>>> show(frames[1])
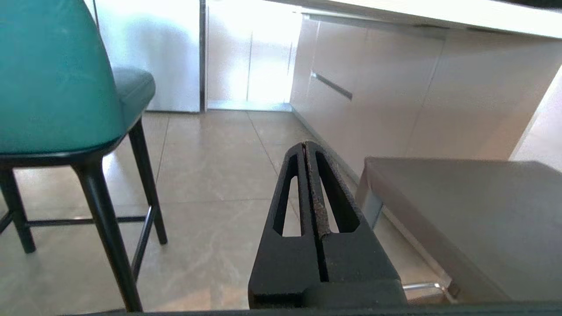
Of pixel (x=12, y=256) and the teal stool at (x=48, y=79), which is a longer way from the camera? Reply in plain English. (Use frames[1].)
Measured from the camera, the farther of pixel (x=12, y=256) and the teal stool at (x=48, y=79) is pixel (x=12, y=256).
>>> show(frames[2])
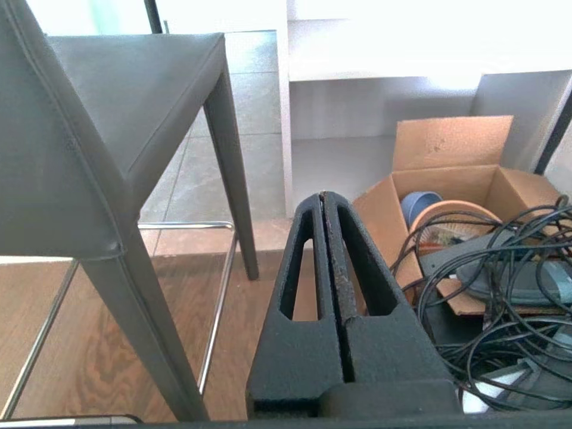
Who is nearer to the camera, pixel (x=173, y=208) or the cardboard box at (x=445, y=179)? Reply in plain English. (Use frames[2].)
Looking at pixel (x=173, y=208) and the cardboard box at (x=445, y=179), the camera sits closer to the cardboard box at (x=445, y=179).
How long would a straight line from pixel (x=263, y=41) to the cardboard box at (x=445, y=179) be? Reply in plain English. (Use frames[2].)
The actual distance between pixel (x=263, y=41) and the cardboard box at (x=445, y=179) is close to 65 inches.
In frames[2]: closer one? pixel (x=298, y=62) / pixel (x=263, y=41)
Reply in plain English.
For pixel (x=298, y=62) versus pixel (x=263, y=41), closer to the camera is pixel (x=298, y=62).
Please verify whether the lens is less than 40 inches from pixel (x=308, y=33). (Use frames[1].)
No.
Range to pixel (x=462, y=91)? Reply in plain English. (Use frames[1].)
Relative to the camera, pixel (x=462, y=91) sits at a depth of 34 inches.
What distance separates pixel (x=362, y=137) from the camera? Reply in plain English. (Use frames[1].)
Along the camera's viewing axis, pixel (x=362, y=137) is 55 inches out.
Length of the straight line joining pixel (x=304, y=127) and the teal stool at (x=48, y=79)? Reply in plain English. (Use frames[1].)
The estimated distance from the teal stool at (x=48, y=79) to pixel (x=304, y=127) is 76 inches.
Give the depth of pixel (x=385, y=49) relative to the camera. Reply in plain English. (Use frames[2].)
The distance from the camera to pixel (x=385, y=49) is 30 inches.
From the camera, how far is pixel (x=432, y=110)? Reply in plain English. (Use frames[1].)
The camera sees pixel (x=432, y=110) at a depth of 38 inches.
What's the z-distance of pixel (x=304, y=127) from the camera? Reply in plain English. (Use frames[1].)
Looking through the camera, pixel (x=304, y=127) is about 88 inches away.
